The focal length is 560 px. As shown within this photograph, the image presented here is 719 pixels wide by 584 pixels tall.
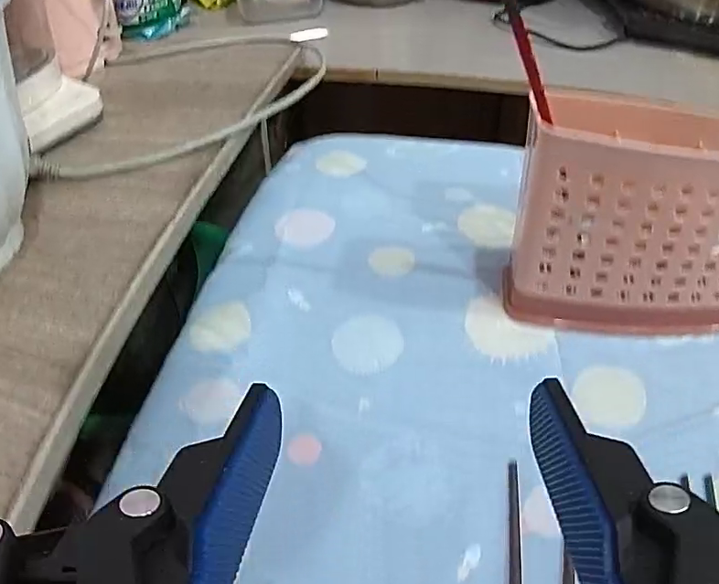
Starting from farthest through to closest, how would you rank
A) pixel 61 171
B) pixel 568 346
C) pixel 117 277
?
pixel 61 171 → pixel 568 346 → pixel 117 277

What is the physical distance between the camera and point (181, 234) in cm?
37.1

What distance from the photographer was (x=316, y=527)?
0.277 metres

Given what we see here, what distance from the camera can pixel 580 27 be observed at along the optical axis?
74.1 cm

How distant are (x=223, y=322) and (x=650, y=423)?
0.943 feet

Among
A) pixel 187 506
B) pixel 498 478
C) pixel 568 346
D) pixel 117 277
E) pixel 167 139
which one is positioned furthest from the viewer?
pixel 167 139

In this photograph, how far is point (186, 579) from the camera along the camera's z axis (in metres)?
0.068

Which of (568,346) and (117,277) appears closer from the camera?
(117,277)

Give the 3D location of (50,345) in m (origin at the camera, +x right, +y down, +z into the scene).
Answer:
(-0.175, 0.033, 0.285)

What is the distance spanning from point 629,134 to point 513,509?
242mm

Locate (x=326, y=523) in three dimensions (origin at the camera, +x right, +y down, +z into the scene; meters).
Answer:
(-0.019, 0.122, 0.279)

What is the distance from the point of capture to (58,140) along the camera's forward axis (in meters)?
0.437

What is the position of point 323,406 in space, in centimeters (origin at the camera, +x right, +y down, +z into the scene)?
(-2.2, 6.8, 33.2)

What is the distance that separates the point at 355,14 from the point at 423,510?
71.9 centimetres

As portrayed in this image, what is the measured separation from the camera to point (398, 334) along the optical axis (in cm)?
37.0

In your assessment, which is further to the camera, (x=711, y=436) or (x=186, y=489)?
(x=711, y=436)

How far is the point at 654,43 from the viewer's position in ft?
2.341

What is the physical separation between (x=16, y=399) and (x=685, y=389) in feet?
1.308

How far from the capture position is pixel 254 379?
13.64 inches

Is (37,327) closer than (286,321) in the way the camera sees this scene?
Yes

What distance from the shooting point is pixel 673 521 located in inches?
2.67

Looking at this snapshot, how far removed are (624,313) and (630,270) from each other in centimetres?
3.7

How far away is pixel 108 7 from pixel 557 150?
1.767ft
